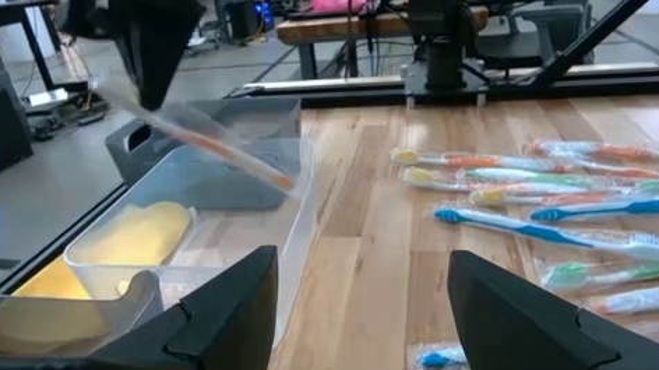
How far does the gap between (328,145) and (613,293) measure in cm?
38.7

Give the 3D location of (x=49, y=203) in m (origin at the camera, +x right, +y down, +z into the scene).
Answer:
(-1.628, 0.106, 2.596)

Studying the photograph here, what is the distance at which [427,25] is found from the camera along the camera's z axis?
654mm

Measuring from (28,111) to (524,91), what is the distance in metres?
3.864

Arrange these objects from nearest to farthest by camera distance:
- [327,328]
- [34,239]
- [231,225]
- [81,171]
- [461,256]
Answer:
1. [461,256]
2. [327,328]
3. [231,225]
4. [34,239]
5. [81,171]

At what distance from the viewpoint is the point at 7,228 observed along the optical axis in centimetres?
237.6

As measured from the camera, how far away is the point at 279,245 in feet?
1.356

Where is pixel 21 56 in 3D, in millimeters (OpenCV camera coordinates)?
(-2648, -1104, 3865)

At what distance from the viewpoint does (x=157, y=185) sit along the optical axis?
1.436 ft

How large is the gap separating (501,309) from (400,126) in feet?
1.928

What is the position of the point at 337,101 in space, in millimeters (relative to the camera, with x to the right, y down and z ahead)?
(13, -141, 768)

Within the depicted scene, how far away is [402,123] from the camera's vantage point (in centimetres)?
66.4

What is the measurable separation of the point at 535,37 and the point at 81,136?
3300 millimetres

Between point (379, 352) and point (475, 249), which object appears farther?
point (475, 249)

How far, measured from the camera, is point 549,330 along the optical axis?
0.221 feet

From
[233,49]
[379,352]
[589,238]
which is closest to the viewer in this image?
[379,352]

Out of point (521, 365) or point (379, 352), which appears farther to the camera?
point (379, 352)

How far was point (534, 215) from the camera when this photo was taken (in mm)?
403

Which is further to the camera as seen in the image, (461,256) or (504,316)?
(461,256)

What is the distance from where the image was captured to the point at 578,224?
1.277ft

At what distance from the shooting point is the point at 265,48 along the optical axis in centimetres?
450.1

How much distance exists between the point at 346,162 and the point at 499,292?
484 millimetres

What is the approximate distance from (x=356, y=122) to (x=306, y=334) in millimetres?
429
